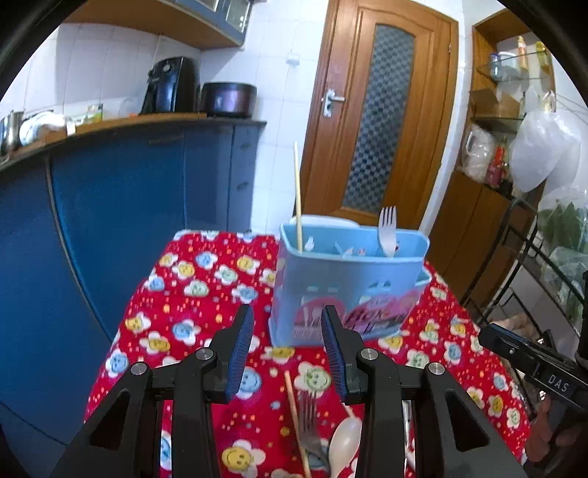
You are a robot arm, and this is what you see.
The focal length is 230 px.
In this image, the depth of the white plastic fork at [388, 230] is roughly 0.255 m.
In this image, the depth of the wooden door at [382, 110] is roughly 1.061 m.
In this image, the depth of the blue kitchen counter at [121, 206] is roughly 0.437 m.
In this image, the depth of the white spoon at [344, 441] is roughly 0.151 m.
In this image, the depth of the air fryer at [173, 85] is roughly 0.618 m.
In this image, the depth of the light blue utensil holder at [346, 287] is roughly 0.205 m.
